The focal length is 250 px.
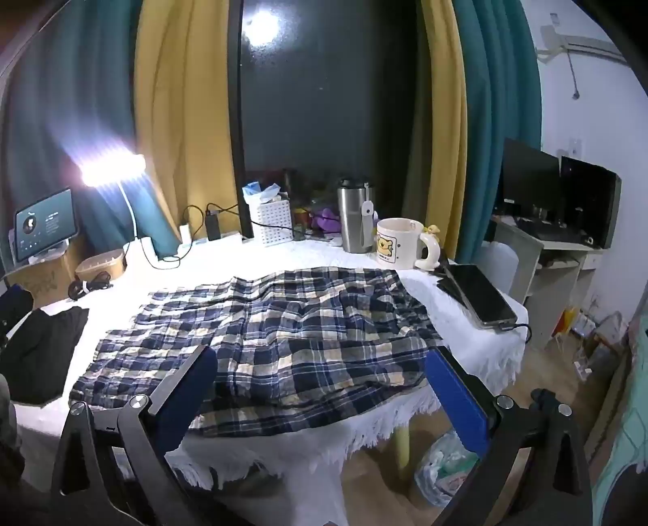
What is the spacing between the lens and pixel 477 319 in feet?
1.043

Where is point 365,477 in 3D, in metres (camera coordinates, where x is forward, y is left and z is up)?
(0.632, -0.145, -0.671)

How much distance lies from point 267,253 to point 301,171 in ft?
1.000

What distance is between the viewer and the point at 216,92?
0.471 metres

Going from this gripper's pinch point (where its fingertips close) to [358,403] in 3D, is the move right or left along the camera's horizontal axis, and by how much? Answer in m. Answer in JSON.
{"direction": "right", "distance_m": 0.035}

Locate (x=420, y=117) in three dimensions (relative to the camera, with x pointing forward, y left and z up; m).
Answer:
(0.653, -0.324, 0.531)

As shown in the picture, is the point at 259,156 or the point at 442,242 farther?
the point at 442,242

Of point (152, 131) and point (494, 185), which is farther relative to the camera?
point (494, 185)

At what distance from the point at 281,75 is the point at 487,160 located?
2.419ft

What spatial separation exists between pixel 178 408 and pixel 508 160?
51.50 inches

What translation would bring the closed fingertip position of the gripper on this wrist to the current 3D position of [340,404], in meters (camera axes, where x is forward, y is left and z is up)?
(0.092, -0.017, -0.087)

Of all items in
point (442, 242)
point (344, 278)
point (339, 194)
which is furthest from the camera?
point (442, 242)

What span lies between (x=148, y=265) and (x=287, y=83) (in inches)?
25.93

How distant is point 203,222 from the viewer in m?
0.670

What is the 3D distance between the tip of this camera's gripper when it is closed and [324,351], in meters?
0.113

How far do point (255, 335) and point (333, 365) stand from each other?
10.7 centimetres

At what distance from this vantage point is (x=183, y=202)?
63.5cm

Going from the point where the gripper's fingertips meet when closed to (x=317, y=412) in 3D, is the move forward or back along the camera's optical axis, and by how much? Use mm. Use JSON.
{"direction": "forward", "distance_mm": 88}

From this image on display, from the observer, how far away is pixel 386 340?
0.251 metres

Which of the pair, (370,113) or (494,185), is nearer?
(370,113)

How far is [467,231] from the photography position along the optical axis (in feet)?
2.694

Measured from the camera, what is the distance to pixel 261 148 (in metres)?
0.668

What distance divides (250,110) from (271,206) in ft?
1.041

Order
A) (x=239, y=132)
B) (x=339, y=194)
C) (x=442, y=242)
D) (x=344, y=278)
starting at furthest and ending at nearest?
(x=442, y=242) > (x=239, y=132) > (x=339, y=194) > (x=344, y=278)

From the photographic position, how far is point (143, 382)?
0.216m

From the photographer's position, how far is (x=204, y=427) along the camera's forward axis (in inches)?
7.71

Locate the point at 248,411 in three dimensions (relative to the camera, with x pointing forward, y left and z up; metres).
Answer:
(0.216, 0.074, -0.133)
